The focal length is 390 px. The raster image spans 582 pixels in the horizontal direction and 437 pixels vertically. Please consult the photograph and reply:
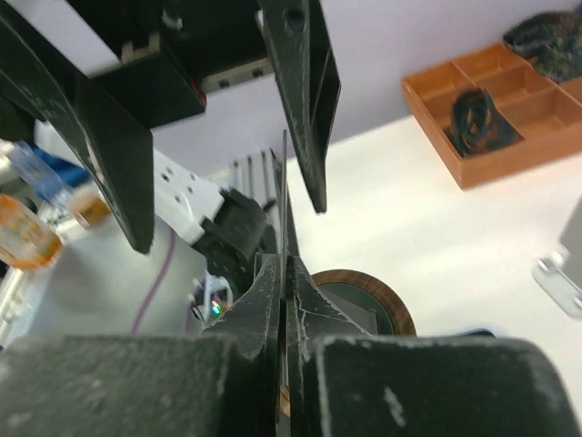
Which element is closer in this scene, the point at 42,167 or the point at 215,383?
the point at 215,383

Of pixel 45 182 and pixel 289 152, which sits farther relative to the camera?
pixel 45 182

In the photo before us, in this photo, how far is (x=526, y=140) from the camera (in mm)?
496

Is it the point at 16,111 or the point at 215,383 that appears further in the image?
the point at 16,111

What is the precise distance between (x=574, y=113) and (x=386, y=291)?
476 millimetres

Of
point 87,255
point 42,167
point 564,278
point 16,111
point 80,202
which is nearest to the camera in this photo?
point 16,111

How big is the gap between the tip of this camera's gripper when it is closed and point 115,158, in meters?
0.102

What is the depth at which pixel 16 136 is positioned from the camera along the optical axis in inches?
15.17

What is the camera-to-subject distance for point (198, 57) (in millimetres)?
202

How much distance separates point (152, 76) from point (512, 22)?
686 millimetres

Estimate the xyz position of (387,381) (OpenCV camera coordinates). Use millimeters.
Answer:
(8, 13, 32)

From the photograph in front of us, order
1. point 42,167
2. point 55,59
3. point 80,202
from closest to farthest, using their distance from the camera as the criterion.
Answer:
point 55,59
point 80,202
point 42,167

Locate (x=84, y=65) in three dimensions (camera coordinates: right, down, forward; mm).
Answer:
(-330, -244, 621)

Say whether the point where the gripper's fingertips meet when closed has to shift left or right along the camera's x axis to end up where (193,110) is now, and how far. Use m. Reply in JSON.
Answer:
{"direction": "left", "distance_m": 0.052}

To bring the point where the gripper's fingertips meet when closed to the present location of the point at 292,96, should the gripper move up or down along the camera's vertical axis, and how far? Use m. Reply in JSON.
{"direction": "up", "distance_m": 0.067}

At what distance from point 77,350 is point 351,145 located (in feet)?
2.265

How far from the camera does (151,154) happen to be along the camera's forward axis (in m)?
0.223

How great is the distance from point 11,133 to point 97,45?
0.289 meters

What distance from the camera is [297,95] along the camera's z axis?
0.161 meters

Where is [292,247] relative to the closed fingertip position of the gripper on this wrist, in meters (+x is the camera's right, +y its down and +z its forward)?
(0.004, 0.025, 0.431)

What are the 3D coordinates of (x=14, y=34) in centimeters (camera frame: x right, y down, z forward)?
(-10.9, -7.2, 15.3)

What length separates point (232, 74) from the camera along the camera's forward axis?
0.693ft

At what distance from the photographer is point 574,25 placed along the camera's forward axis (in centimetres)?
59.0

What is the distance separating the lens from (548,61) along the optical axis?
0.568 meters

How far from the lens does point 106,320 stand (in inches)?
23.88

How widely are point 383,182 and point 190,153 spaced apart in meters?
0.380

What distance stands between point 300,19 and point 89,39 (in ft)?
1.898
